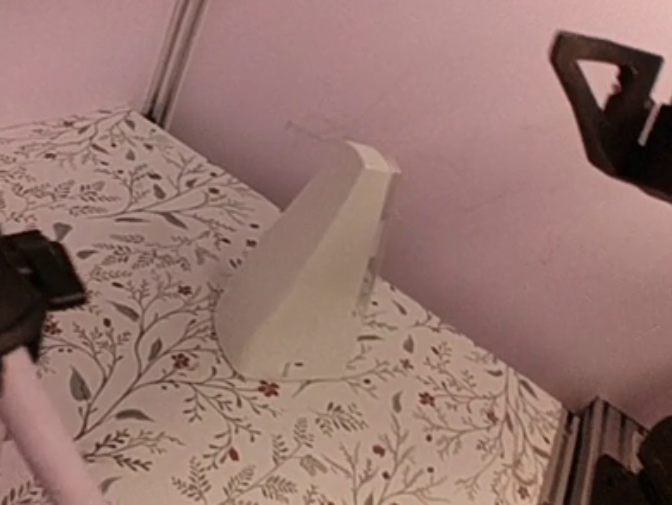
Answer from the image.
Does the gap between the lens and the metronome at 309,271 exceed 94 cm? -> no
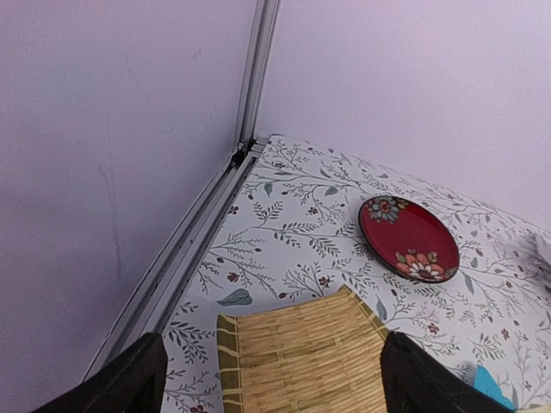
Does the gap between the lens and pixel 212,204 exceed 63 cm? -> no
